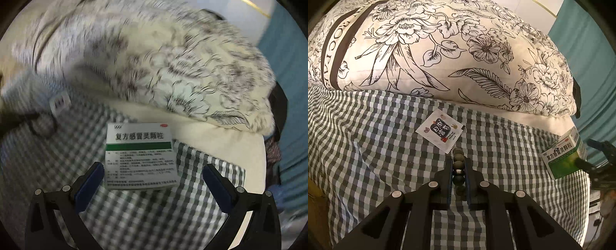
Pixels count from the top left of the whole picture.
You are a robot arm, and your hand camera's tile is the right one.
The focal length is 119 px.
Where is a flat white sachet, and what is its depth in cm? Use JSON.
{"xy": [440, 132], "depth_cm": 19.8}
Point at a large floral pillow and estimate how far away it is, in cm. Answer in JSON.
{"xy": [452, 48], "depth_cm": 17.4}
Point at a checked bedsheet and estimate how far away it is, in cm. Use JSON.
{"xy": [385, 153], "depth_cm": 15.6}
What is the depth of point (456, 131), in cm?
20.7
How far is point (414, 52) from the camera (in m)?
0.164
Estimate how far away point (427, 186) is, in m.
0.074
